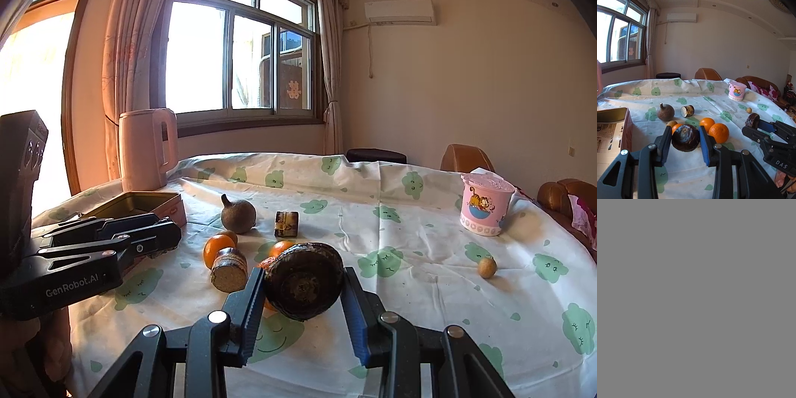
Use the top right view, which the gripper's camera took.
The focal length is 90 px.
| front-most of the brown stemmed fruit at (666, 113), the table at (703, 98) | The brown stemmed fruit. |
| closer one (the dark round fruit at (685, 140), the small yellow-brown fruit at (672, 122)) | The dark round fruit. |
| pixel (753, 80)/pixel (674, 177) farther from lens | Pixel (753, 80). |
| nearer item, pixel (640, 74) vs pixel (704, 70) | Pixel (704, 70). |
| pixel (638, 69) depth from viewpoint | 1.72 metres. |
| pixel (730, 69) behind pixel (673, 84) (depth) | 2.10 metres. |
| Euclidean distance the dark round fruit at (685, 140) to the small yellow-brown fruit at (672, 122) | 0.11 metres. |
